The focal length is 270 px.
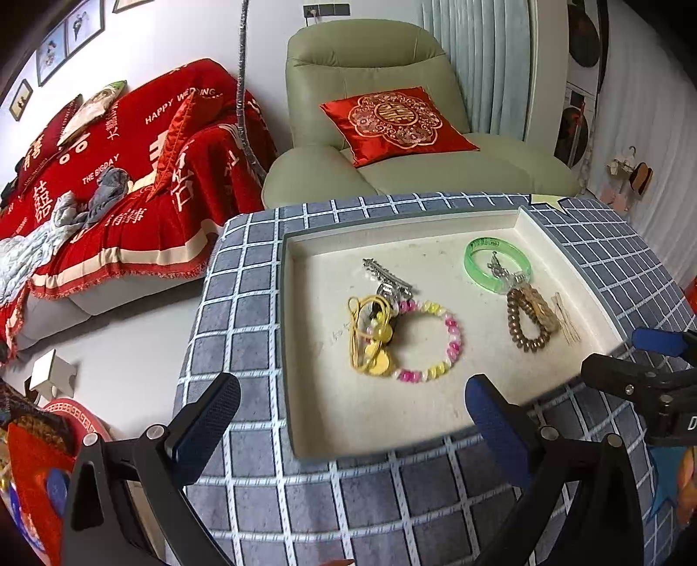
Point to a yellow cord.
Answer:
(362, 335)

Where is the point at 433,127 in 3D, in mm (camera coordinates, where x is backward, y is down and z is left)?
(-719, -555, -267)

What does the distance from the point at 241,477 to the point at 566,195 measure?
3.155ft

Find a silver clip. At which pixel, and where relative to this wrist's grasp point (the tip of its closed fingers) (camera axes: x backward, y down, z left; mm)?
(388, 277), offset (-115, -54, -34)

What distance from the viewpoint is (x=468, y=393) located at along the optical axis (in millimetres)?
102

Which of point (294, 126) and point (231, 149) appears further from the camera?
point (294, 126)

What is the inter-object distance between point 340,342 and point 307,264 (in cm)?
10.2

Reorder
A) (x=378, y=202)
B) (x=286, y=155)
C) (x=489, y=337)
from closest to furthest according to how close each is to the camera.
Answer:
(x=489, y=337) → (x=378, y=202) → (x=286, y=155)

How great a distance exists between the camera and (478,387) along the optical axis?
0.312 ft

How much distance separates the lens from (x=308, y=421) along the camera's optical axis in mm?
170

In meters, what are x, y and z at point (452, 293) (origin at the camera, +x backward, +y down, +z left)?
(-0.236, -0.004, -0.093)

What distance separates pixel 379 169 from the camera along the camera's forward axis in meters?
0.671

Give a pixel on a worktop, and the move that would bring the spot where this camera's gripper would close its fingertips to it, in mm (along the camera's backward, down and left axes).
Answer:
[244,270], offset (-149, -65, 118)

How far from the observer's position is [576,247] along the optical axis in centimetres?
27.7

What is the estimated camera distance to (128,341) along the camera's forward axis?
2.982 feet

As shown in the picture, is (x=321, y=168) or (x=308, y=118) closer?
(x=321, y=168)

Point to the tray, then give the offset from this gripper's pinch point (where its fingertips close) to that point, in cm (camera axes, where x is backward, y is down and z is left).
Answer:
(349, 444), offset (-3.0, 6.3, 0.1)

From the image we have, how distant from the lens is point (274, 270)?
276 mm

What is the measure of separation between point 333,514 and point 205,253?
785 millimetres

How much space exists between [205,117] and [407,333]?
94.9 centimetres

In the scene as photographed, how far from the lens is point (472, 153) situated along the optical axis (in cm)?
69.3
